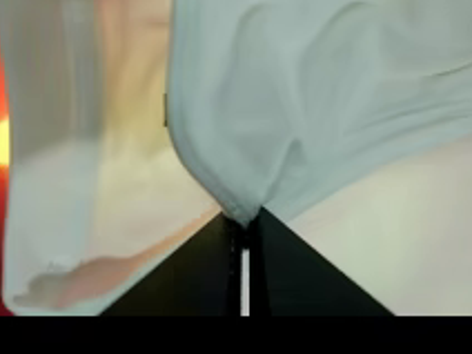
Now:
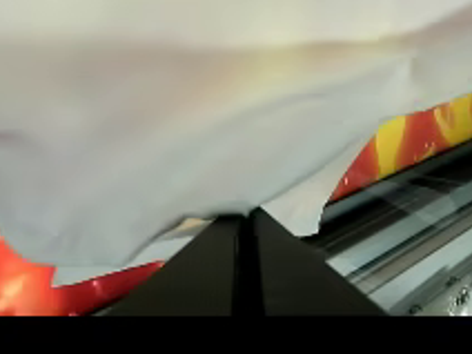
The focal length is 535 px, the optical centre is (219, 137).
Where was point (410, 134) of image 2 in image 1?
out of view
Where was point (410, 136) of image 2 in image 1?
out of view
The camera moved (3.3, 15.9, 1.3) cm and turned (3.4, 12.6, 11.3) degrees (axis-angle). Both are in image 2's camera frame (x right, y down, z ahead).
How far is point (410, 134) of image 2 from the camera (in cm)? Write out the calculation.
Match in image 1: out of view, so can't triangulate
Depth ≈ 53.1 cm
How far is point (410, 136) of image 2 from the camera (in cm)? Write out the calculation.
Match in image 1: out of view, so can't triangulate
Depth ≈ 53.2 cm
